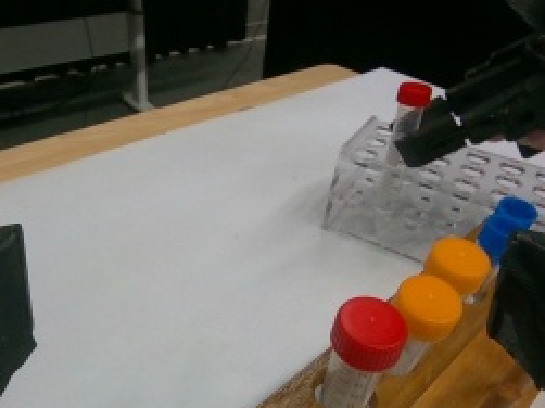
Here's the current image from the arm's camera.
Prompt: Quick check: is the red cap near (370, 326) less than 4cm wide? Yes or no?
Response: Yes

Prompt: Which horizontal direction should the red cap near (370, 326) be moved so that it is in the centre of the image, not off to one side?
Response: Left

